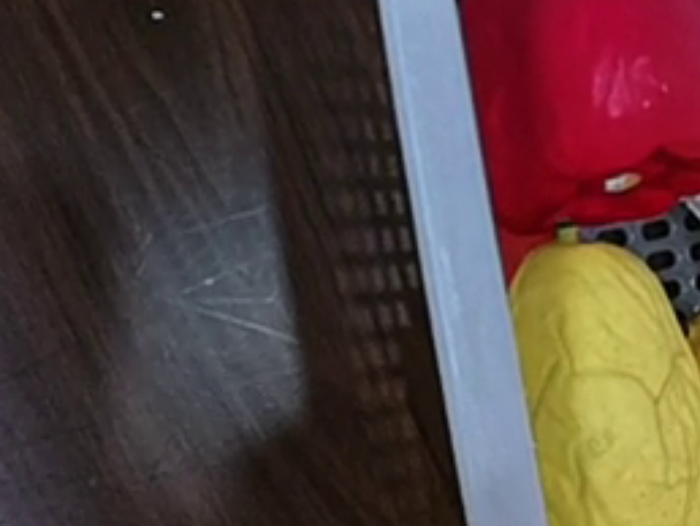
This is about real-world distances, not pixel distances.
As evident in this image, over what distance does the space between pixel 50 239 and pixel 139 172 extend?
0.031 metres

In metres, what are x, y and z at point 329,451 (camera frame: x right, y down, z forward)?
(-0.006, 0.052, 0.253)

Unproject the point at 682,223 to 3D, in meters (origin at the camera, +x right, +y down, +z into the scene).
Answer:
(0.102, -0.011, 0.270)

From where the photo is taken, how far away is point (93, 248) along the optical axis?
0.794 ft

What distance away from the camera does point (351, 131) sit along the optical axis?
10.15 inches

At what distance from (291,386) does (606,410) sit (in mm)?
98

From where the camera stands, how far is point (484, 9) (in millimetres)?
220

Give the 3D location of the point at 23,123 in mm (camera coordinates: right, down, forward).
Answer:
(-90, -36, 239)

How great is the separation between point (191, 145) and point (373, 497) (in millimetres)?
110

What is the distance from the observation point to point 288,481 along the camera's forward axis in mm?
251

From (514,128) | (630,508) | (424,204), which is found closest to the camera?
(424,204)

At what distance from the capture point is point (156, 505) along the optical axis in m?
0.243

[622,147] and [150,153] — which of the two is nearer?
[622,147]

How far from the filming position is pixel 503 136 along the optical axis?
0.676 feet

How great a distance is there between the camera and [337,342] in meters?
0.255

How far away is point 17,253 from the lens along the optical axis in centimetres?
23.8

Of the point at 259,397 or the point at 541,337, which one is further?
the point at 259,397

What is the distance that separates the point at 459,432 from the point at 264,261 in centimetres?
11.2

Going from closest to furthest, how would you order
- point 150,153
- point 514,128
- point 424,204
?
point 424,204
point 514,128
point 150,153

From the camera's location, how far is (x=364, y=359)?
0.257 m

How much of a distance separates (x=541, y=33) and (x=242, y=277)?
10.5 cm

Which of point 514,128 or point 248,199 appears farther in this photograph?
point 248,199

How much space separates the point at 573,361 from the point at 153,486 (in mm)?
122
